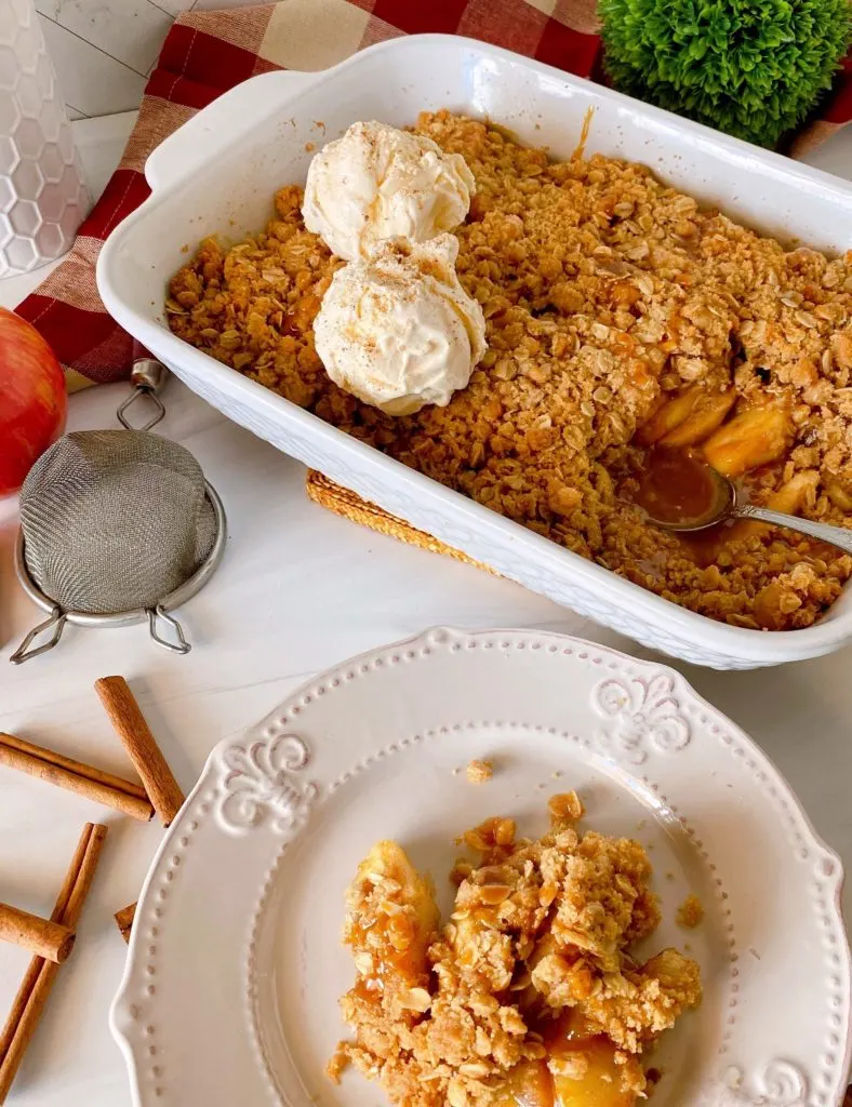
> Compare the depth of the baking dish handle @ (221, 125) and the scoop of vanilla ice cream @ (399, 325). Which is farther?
baking dish handle
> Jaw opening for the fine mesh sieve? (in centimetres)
7.4
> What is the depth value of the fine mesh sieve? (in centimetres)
54.7
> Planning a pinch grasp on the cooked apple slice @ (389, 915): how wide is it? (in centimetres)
2.8
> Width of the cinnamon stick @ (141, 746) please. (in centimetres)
1.0
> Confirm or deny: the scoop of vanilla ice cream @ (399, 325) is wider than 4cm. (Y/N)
Y
